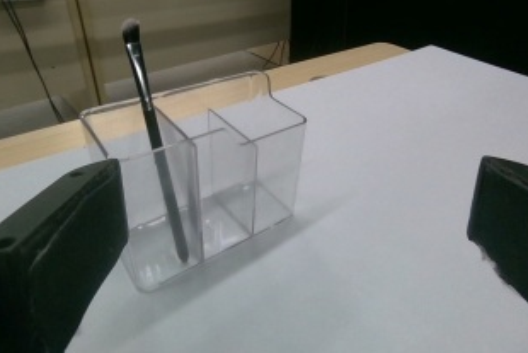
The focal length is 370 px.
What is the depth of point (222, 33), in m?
1.75
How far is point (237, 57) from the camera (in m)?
2.08
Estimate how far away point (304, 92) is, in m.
0.48
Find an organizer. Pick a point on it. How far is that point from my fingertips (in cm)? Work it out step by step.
Where the fingertips would meet: at (292, 172), depth ≈ 11.4 cm
Organizer: at (201, 121), depth ≈ 26.2 cm
Ahead = object depth - fingertip depth = 26.2 - 11.4 = 14.8 cm
Right of the fingertips ≈ -5.2 cm
Down from the fingertips ≈ -2.6 cm
Straight-line distance = sqrt(ahead^2 + right^2 + down^2) = sqrt(14.8^2 + (-5.2)^2 + (-2.6)^2) = 15.9 cm
